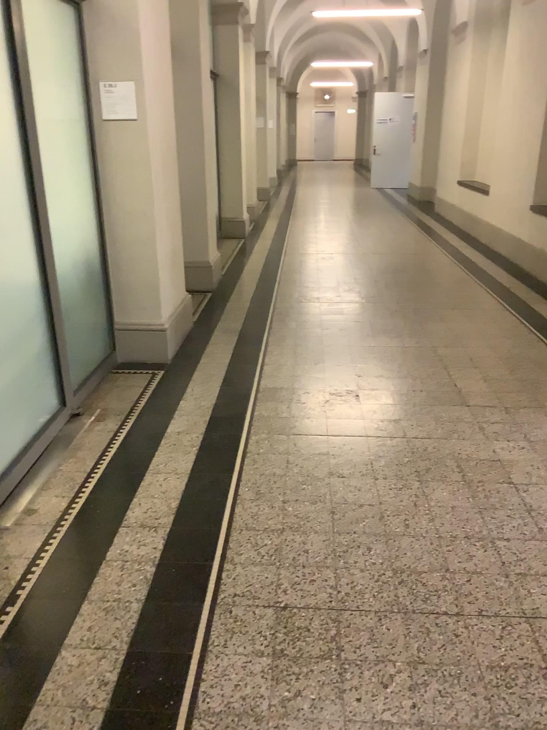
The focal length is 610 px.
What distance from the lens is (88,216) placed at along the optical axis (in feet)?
11.7

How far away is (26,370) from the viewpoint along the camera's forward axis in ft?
9.13

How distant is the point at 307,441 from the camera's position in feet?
9.95

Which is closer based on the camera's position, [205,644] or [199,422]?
[205,644]

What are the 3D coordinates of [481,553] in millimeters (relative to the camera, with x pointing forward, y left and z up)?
(2230, -770, -721)

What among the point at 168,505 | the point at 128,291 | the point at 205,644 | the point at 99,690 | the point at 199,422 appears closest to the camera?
the point at 99,690

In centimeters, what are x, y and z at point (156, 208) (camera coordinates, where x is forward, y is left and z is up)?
(384, 73, 94)

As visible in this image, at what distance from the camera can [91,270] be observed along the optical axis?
143 inches

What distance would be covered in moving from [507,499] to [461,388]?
120cm

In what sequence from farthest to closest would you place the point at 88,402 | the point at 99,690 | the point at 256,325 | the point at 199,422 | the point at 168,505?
the point at 256,325, the point at 88,402, the point at 199,422, the point at 168,505, the point at 99,690

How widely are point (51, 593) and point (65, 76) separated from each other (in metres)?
2.58

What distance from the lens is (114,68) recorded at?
11.6 ft

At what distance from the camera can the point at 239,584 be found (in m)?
2.08

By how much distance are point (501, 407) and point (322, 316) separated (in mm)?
1893

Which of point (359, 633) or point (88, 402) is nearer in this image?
point (359, 633)

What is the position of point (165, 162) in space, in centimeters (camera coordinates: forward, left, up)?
(384, 68, 123)

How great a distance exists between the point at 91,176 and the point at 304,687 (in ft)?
10.3

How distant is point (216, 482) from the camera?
8.85ft

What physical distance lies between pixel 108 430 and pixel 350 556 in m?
1.50

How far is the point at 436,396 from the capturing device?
356 centimetres

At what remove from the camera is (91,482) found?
2680mm

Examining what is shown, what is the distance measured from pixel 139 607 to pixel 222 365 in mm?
2180

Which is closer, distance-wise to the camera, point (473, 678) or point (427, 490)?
point (473, 678)
